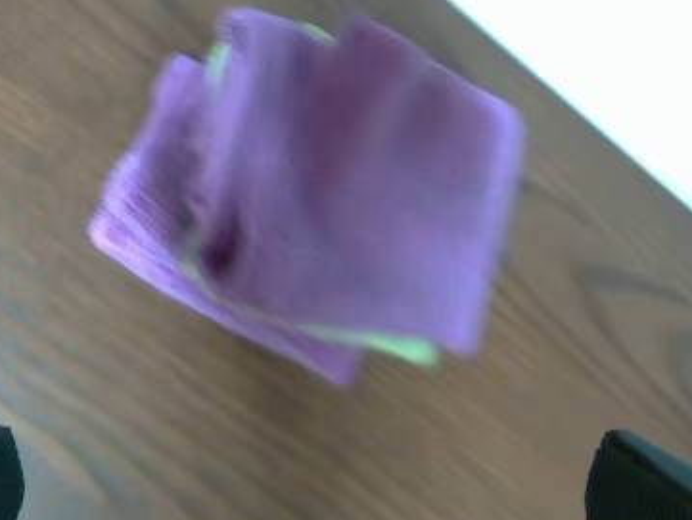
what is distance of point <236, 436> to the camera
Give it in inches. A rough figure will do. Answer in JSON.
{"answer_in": 12}
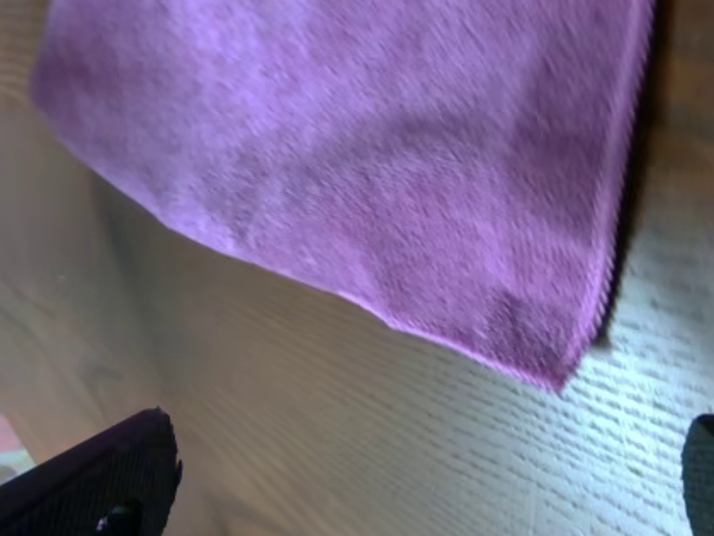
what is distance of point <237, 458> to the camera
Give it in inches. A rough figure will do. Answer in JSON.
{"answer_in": 12}
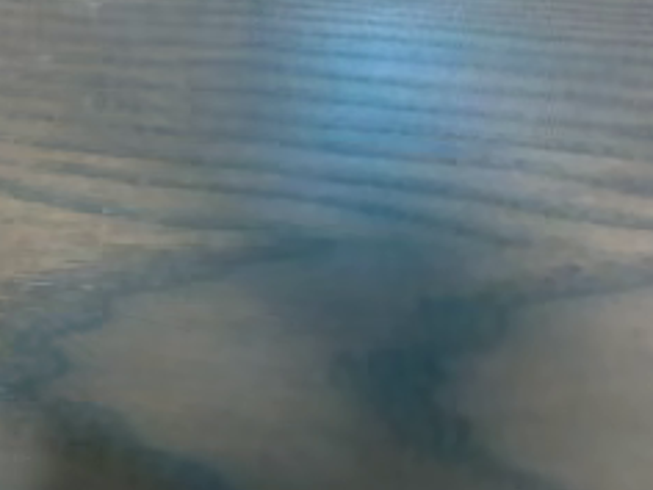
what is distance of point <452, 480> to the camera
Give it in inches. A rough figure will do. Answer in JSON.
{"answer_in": 8}
